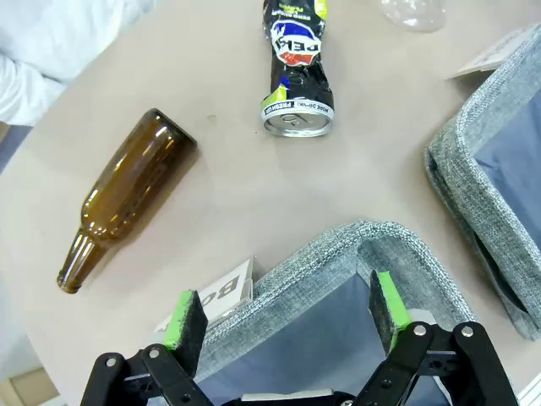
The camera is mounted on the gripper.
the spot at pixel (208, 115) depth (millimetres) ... 270
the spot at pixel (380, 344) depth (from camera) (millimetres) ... 225
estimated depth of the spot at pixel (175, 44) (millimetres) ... 285
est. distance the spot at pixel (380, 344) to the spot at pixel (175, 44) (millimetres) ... 352
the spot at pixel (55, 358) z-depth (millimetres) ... 276
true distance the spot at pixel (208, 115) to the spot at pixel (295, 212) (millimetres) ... 120
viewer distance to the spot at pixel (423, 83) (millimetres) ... 243
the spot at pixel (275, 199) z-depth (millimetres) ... 253
